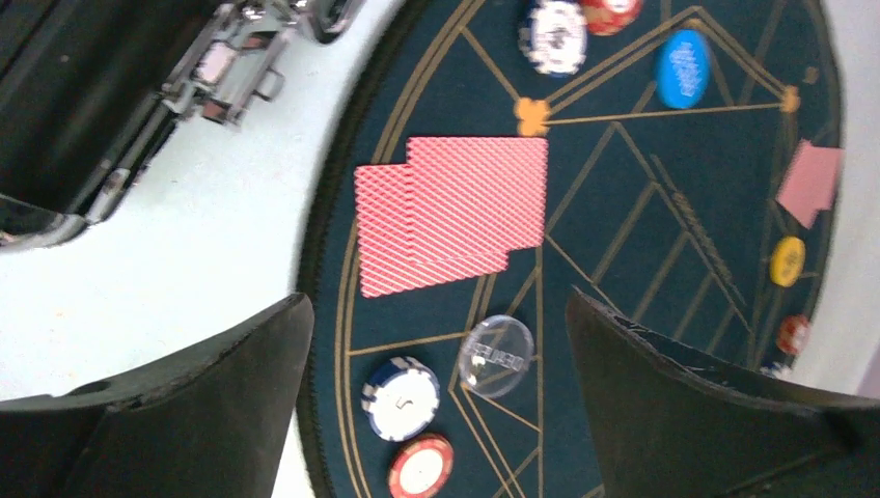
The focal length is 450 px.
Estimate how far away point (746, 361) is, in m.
0.456
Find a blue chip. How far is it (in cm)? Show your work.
Pixel: (683, 66)
Edges: (683, 30), (683, 108)
Apparent span = 108 - 30 = 78 px
Actual span: about 5.0 cm
Depth = focal length * actual span / apparent span = 450 * 5.0 / 78 = 28.8 cm
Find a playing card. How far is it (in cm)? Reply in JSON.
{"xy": [392, 274], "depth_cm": 22.2}
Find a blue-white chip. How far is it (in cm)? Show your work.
Pixel: (402, 388)
Edges: (372, 427), (430, 369)
Apparent span = sqrt((430 - 372)^2 + (427 - 369)^2) = 82 px
Actual span: about 4.0 cm
Depth = focal length * actual span / apparent span = 450 * 4.0 / 82 = 22.0 cm
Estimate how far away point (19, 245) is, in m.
0.092
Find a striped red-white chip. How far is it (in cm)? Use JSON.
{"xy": [419, 471], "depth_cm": 25.2}
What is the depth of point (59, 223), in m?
0.091
